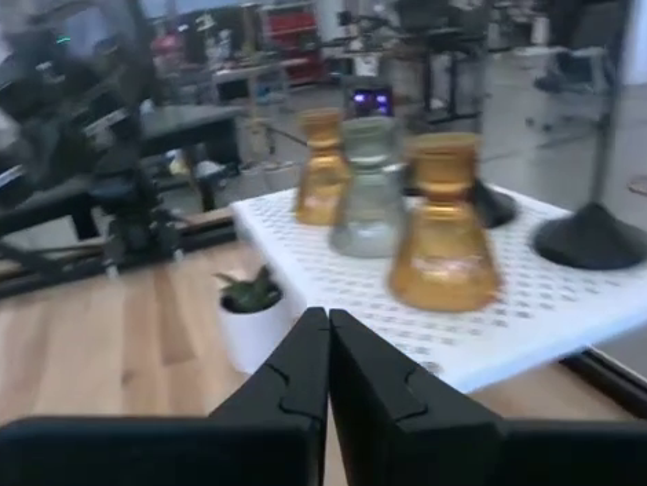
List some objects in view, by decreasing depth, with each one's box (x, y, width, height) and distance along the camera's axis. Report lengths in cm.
- black office chair: [526, 1, 96, 131], 382.9 cm
- white potted plant: [215, 266, 75, 108], 42.6 cm
- amber glass vase: [295, 109, 53, 117], 39.8 cm
- black cone stand: [469, 179, 47, 50], 34.6 cm
- clear glass vase: [329, 117, 77, 140], 32.4 cm
- amber glass vase: [388, 132, 112, 179], 25.3 cm

